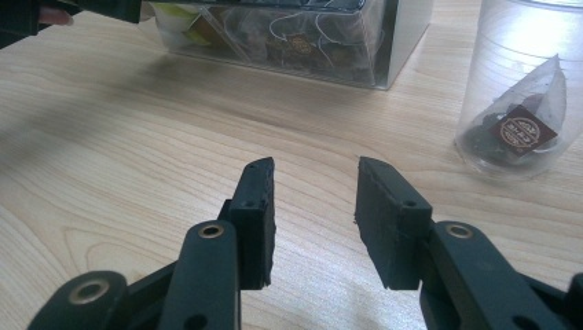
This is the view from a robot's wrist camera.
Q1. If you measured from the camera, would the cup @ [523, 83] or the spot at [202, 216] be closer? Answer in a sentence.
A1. In the comparison between the cup @ [523, 83] and the spot at [202, 216], the closer to the camera is the cup @ [523, 83].

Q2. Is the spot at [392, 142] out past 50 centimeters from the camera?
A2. No.

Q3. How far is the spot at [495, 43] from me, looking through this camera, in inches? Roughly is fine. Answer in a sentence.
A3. From the viewpoint of this photo, the spot at [495, 43] is 5 inches away.

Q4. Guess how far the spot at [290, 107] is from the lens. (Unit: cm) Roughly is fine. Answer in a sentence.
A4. The spot at [290, 107] lies at roughly 24 centimeters from the camera.

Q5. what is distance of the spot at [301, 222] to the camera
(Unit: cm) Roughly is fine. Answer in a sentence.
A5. Looking through the camera, the spot at [301, 222] is about 16 centimeters away.

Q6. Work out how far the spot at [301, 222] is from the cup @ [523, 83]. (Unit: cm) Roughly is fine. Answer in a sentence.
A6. The real-world distance between the spot at [301, 222] and the cup @ [523, 83] is approximately 12 centimeters.

